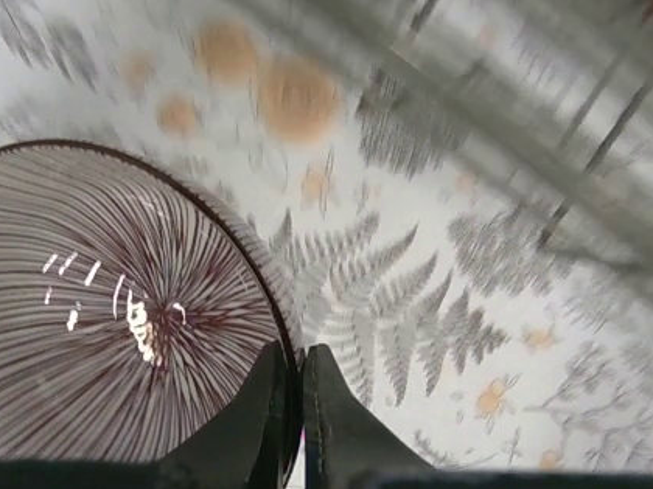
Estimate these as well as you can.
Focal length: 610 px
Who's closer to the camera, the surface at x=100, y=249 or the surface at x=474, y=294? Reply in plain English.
Comparing the surface at x=100, y=249 and the surface at x=474, y=294, the smaller distance from the camera belongs to the surface at x=100, y=249.
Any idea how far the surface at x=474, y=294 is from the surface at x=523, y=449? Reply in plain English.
The distance of the surface at x=474, y=294 from the surface at x=523, y=449 is about 0.098 m.
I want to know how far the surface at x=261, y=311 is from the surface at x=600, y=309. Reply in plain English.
Measured in 3D, the distance from the surface at x=261, y=311 to the surface at x=600, y=309 is 0.247 m.
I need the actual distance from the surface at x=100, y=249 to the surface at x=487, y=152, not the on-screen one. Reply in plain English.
The segment joining the surface at x=100, y=249 and the surface at x=487, y=152 has a length of 0.214 m.
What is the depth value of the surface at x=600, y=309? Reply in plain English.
Along the camera's viewing axis, the surface at x=600, y=309 is 0.345 m out.
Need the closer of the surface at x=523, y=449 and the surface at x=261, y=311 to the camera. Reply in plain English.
Looking at the surface at x=523, y=449 and the surface at x=261, y=311, the camera sits closer to the surface at x=261, y=311.
